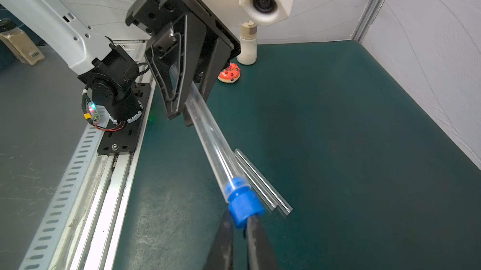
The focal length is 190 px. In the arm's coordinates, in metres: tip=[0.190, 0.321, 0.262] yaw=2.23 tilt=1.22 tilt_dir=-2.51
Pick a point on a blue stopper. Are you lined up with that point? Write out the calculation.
Blue stopper: at (242, 206)
Spot straight below the gripper: (238, 222)
Gap right in the picture ≈ 0.001 m
Gap up in the picture ≈ 0.004 m
Picture right, in the arm's axes = (cos(yaw), sin(yaw)) = (cos(2.23), sin(2.23)) = (-0.612, 0.790)
Picture up, in the arm's axes = (-sin(yaw), cos(yaw)) = (-0.790, -0.612)
Move = gap right × picture right + gap up × picture up = 0.001 × (-0.612, 0.790) + 0.004 × (-0.790, -0.612) = (-0.004, -0.002) m
Goal = tip + move = (0.190, 0.321) + (-0.004, -0.002) = (0.186, 0.319) m
Length of the move = √((-0.004)² + (-0.002)²) = 0.004 m
Lined up (within 0.02 m)? 0.004 < 0.02, so yes
